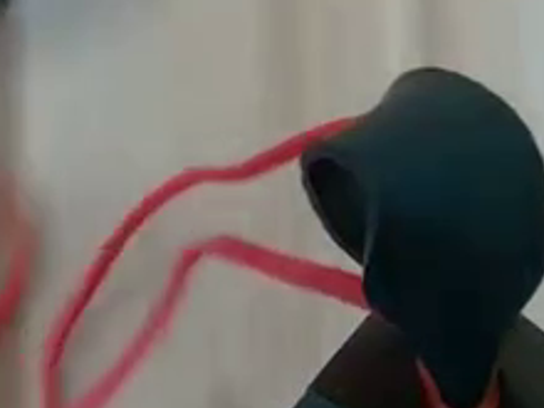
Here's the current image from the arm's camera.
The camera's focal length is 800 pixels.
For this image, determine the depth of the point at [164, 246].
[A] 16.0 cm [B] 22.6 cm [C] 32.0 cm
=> A
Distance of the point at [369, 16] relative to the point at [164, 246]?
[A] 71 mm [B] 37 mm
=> A
